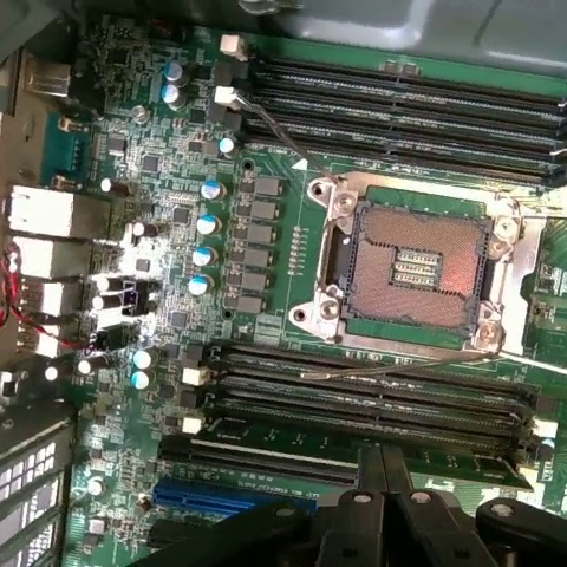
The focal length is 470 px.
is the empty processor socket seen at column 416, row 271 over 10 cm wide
no

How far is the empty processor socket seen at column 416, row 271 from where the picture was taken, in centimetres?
The empty processor socket seen at column 416, row 271 appears at a camera distance of 20.5 cm.

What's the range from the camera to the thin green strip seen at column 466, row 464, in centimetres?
The thin green strip seen at column 466, row 464 has a depth from the camera of 19.2 cm.

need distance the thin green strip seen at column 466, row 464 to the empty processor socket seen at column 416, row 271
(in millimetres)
The distance of the thin green strip seen at column 466, row 464 from the empty processor socket seen at column 416, row 271 is about 84 mm.

